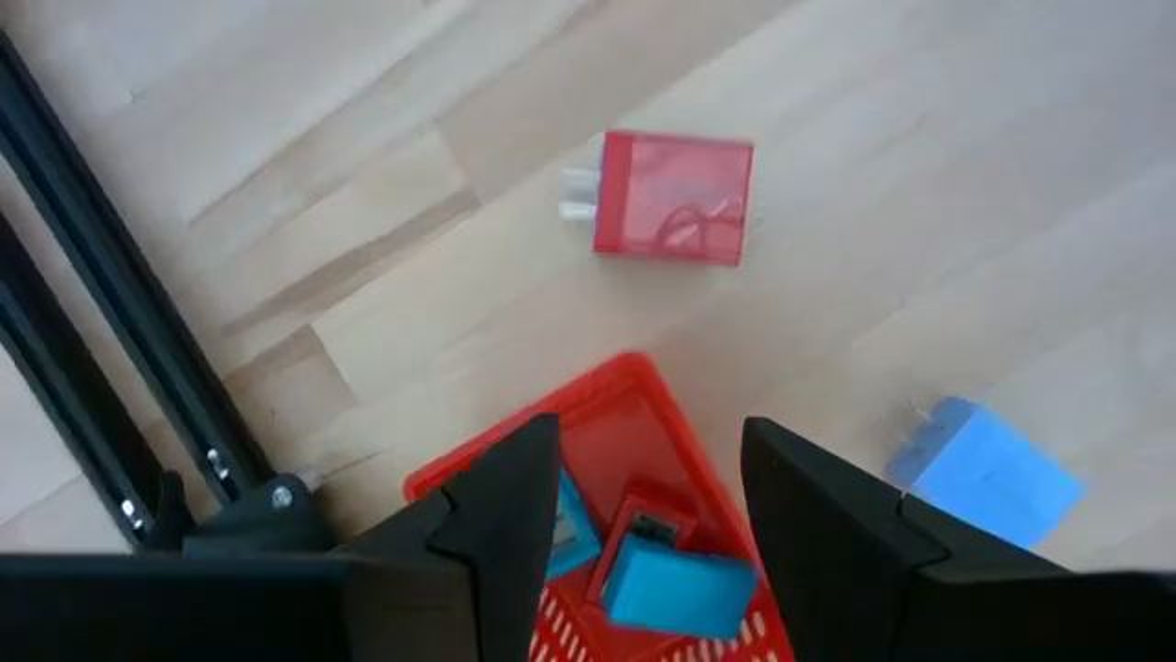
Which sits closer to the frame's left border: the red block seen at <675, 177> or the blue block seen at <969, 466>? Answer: The red block
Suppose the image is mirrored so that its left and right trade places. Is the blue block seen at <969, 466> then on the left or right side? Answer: Left
